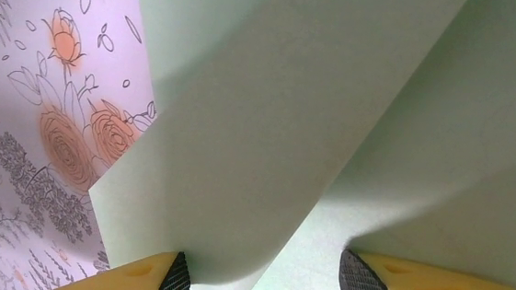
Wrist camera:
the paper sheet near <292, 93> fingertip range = 5 centimetres.
